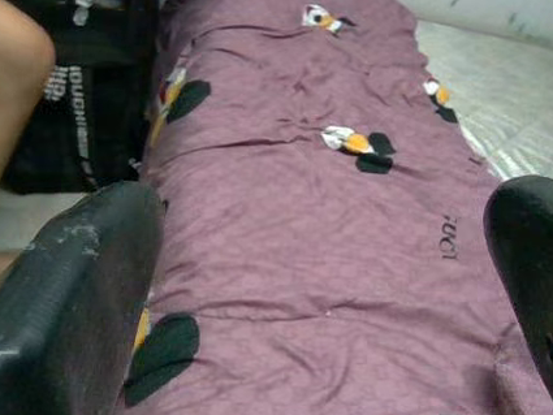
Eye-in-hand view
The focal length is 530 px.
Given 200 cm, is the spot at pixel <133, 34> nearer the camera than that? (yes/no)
yes

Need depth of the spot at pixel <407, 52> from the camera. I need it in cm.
~112.8 cm

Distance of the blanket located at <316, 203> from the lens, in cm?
~69.8 cm

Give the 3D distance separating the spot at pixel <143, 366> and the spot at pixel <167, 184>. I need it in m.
~0.268 m

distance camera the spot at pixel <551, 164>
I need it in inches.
~37.7 in

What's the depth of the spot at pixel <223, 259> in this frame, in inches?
~23.2 in

